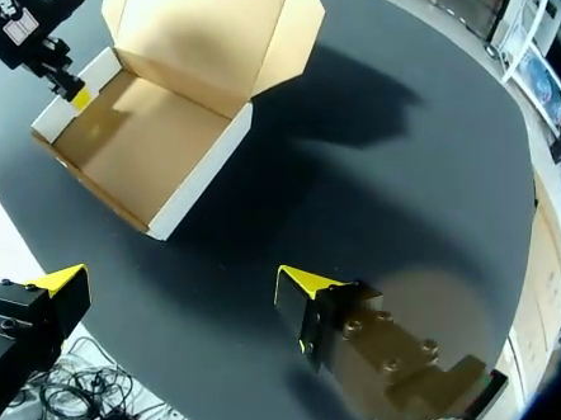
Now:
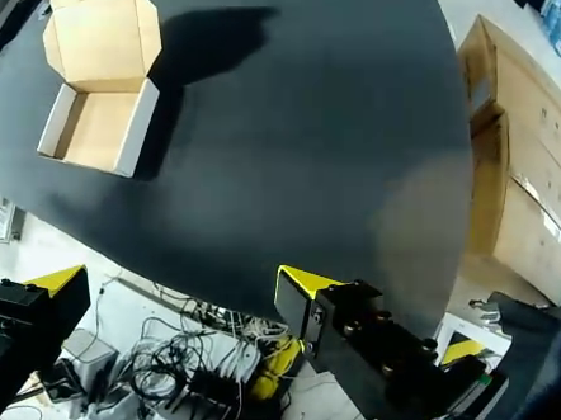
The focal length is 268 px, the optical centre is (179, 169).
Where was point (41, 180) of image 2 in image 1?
[24, 166]
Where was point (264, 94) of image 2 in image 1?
[386, 203]
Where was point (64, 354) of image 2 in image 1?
out of view
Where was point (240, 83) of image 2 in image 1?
[363, 172]
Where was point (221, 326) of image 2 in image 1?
hidden
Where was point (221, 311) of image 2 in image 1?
hidden
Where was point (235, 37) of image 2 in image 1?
[367, 105]
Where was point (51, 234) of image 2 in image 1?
hidden
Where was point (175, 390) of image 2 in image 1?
[84, 417]
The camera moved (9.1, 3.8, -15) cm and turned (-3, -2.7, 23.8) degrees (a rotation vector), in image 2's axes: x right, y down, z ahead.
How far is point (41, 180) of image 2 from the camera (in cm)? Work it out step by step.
Match in image 1: (24, 166)
Lens distortion: too large to triangulate
Depth by eye ≈ 47.8 cm
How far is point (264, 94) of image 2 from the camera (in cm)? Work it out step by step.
Match in image 1: (386, 203)
Lens distortion: too large to triangulate
Depth by eye ≈ 34.4 cm
